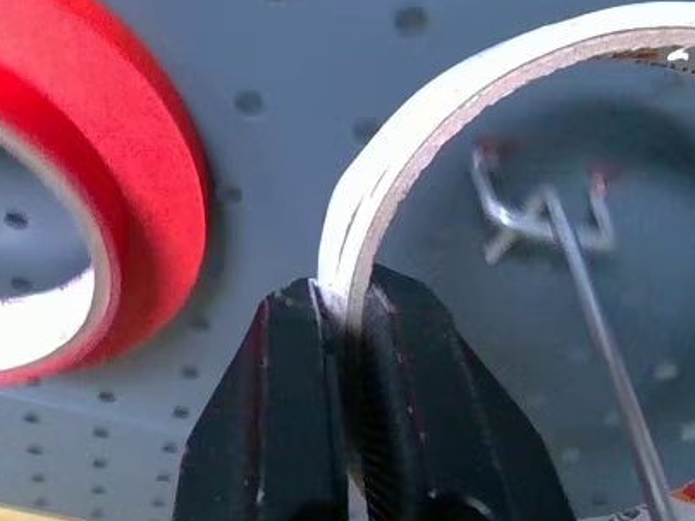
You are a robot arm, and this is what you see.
How far does the surface at [678, 375] lie from the point of view of this shot in centimetres? Return JSON.
=> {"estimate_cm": 16.5}
What's the camera depth reading for the surface at [387, 363] in centimetres? Return JSON.
=> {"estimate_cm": 7.4}
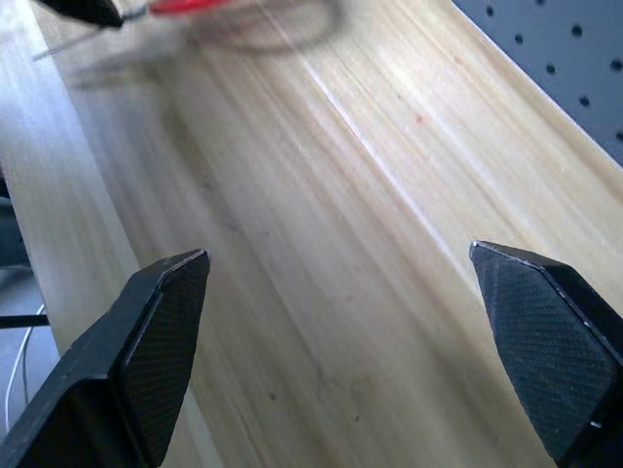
How far does the surface at [340, 323] lie from the point of view of this shot in centimetres? Return JSON.
=> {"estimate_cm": 17.7}
What's the camera depth reading for the surface at [534, 263] in centimetres? Return JSON.
=> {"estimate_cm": 7.7}
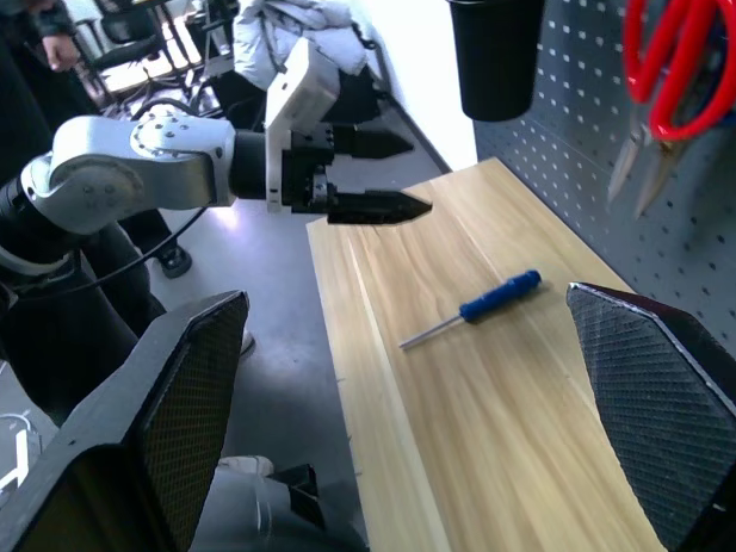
How far does the surface at [30, 285] lie from the point of view of this shot in centimetres? Return JSON.
=> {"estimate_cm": 37.2}
What's the camera depth reading for the surface at [19, 194] in centimetres? Return JSON.
=> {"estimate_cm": 31.8}
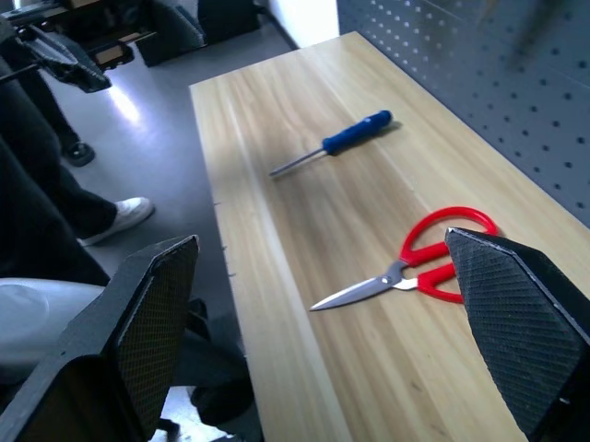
How far does the surface at [393, 342] lie from the point of view of this shot in centimetres? Return JSON.
=> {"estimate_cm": 26.5}
What's the camera depth reading for the surface at [115, 302] in centimetres? Return JSON.
=> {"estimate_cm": 6.6}
